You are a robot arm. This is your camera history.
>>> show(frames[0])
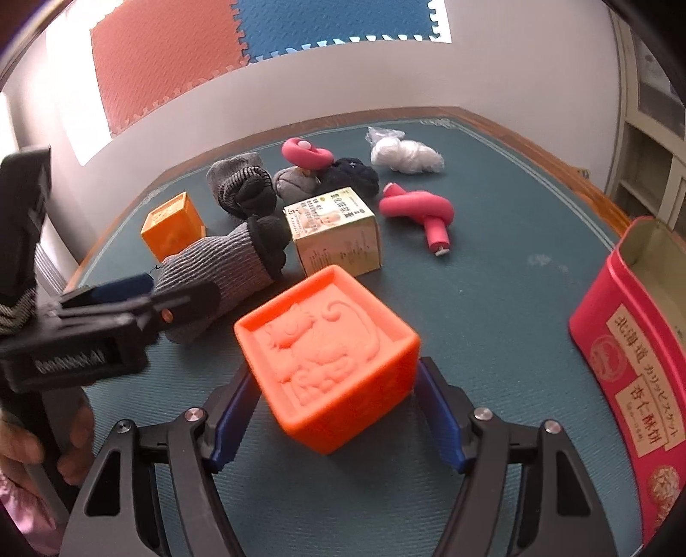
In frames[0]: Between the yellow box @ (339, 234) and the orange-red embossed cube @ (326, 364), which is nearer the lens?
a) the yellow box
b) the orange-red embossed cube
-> b) the orange-red embossed cube
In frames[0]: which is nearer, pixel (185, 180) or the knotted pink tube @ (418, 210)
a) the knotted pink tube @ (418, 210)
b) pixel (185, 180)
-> a) the knotted pink tube @ (418, 210)
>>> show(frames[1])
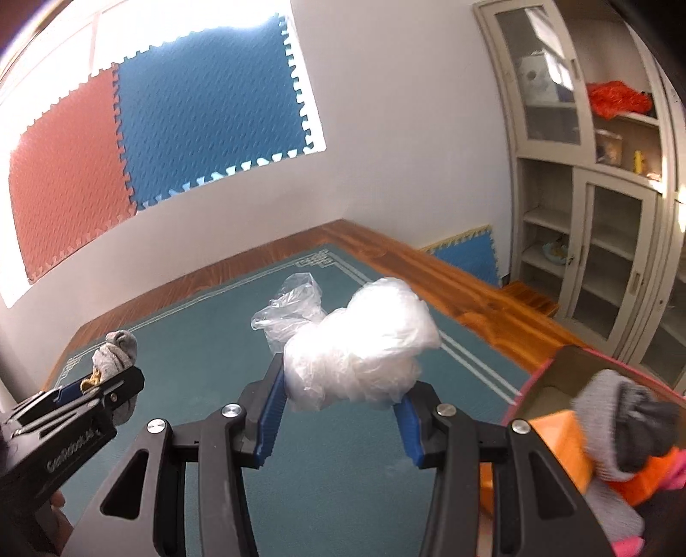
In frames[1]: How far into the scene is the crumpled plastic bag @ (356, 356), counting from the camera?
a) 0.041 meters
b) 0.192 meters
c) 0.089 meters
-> c) 0.089 meters
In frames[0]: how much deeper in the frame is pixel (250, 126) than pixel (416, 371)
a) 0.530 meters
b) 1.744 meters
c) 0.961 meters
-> a) 0.530 meters
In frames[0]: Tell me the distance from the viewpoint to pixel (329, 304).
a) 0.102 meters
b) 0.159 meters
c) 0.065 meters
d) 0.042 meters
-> a) 0.102 meters
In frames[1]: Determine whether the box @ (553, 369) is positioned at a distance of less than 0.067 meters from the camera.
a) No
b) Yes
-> a) No
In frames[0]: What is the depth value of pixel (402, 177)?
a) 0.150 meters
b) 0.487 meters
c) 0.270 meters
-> c) 0.270 meters
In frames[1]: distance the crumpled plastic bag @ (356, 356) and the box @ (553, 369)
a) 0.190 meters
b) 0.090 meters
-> a) 0.190 meters
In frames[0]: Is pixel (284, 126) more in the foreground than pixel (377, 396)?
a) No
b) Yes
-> a) No
